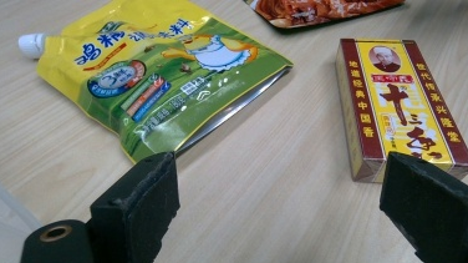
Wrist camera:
(1) For a two-finger grasp, how wide is the white screw cap? Reply in plain English.
Solution: I'd put it at 0.021 metres.
(2) what's the real distance the red-and-yellow box @ column 398, row 117 to the white screw cap @ column 30, row 40
Reply in plain English.
Solution: Roughly 0.296 metres in a straight line.
